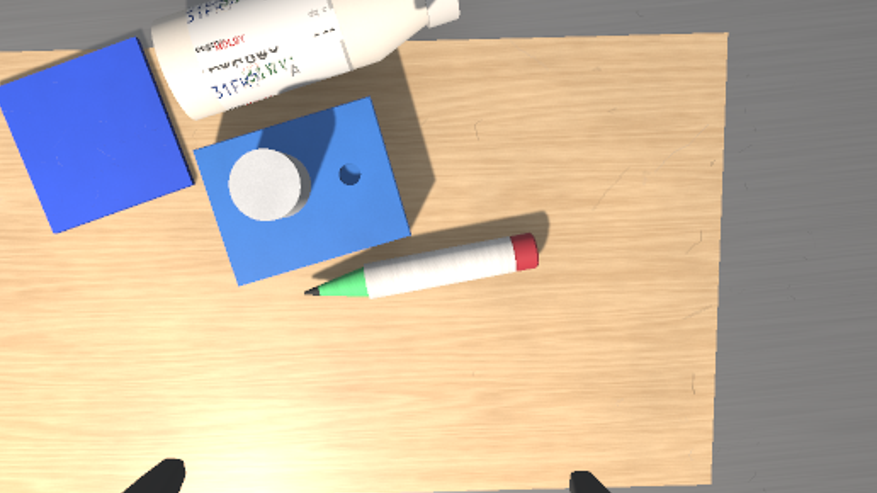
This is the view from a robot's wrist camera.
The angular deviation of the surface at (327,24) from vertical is 73 deg.
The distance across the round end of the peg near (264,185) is 28 mm.
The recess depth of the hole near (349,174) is 6 mm.
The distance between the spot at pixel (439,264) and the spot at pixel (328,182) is 62 mm.
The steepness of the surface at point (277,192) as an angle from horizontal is 0 deg.
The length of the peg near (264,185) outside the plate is 29 mm.
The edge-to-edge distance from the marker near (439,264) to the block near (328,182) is 8 mm.
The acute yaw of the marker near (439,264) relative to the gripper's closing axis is 12 deg.
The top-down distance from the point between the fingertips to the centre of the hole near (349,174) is 71 mm.
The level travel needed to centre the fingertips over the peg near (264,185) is 80 mm.
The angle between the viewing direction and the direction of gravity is 6 deg.
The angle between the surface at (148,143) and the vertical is 90 deg.
